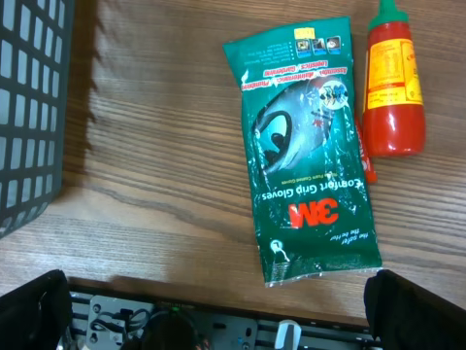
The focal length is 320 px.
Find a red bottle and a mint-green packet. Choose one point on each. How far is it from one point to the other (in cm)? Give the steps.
Red bottle: at (393, 116), depth ≈ 32.3 cm
Mint-green packet: at (290, 62), depth ≈ 34.0 cm
Difference in the image plane ≈ 11.9 cm
Depth difference = 34.0 − 32.3 = 1.7 cm
Straight-line distance = √(difference in the image plane² + depth difference²) = √(11.9² + 1.7²) = 12.0 cm
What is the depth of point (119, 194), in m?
0.387
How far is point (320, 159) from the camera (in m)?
0.359
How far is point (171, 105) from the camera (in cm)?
38.0
